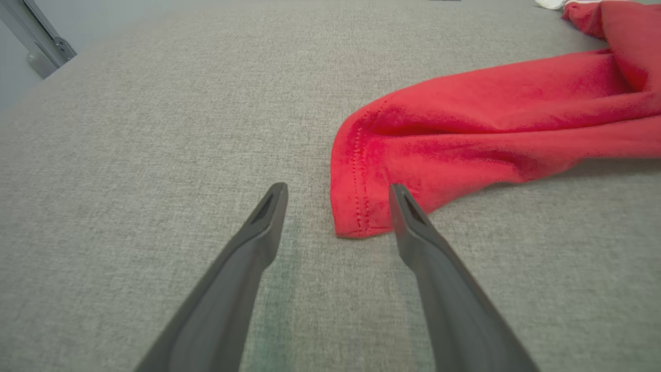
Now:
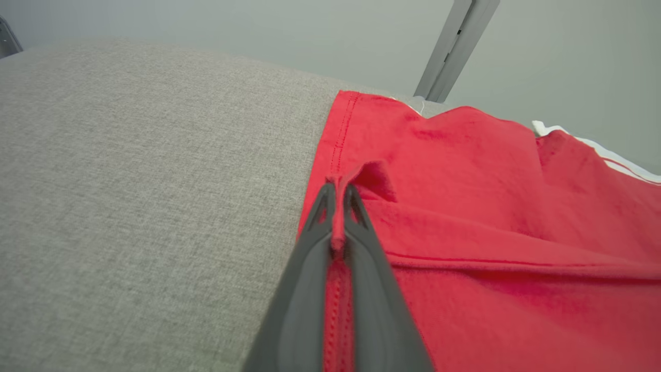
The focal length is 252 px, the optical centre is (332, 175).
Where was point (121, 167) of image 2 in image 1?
[214, 61]
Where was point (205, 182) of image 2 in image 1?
[269, 58]
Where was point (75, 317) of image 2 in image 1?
[219, 117]
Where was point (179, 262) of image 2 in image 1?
[268, 90]
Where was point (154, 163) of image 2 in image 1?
[234, 56]
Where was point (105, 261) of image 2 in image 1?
[225, 96]
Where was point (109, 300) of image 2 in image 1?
[235, 109]
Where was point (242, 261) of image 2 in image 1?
[305, 85]
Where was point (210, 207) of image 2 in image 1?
[277, 68]
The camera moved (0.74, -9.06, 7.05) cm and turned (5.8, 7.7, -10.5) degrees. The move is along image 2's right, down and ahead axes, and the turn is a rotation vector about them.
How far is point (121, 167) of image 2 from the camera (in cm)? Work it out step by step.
In image 1: (214, 61)
Lens distortion: too large to triangulate
Depth by eye ≈ 13.7 cm
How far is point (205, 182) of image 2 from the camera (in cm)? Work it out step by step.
In image 1: (269, 58)
Lens distortion: small
Corrected for the turn = (269, 58) rotated by (-5.8, -7.7, 10.5) degrees = (256, 72)
Parallax in y = 72 - 182 = -110 px
Pixels from centre = 72 - 175 = -103 px
Depth = (focal length · move down - pixels from centre · move ahead) / parallax = (252 · (-9.06) - (-103) · 7.05) / (-110) = (-2283.12 - (-726.15)) / (-110) = -1556.97 / (-110) = 14.2 cm
